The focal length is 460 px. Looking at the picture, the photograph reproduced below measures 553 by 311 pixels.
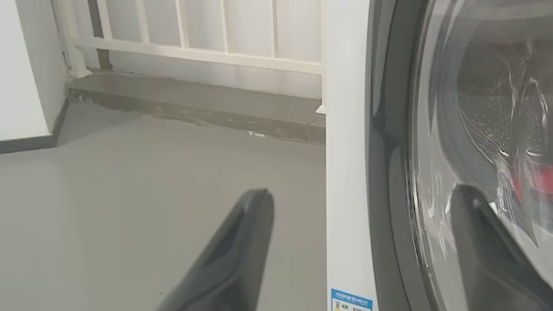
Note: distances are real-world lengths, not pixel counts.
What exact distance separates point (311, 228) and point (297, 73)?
670 millimetres

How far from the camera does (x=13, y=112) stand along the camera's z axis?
147.2 centimetres

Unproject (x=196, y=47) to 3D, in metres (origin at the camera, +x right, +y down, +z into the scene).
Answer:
(-0.257, -0.355, 1.560)

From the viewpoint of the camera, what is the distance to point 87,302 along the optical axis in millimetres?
909

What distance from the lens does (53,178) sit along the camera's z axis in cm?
136.1

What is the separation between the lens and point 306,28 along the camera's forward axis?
53.47 inches

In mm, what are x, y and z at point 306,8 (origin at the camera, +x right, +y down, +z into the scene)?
(88, -426, 1322)

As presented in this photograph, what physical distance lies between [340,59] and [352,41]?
0.028 metres

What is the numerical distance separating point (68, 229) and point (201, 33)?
722 mm

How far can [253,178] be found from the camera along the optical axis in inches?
49.58

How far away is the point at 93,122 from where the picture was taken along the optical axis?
1.712 meters

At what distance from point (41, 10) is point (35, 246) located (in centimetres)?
81.3

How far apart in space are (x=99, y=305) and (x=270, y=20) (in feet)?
2.887

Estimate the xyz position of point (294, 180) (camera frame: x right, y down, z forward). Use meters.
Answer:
(0.052, 0.070, 1.240)

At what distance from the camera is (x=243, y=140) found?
1.495m

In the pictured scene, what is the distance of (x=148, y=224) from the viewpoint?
1108 mm

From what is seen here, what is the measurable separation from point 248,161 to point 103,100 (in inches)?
27.27

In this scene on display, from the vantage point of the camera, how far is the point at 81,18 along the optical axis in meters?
1.667
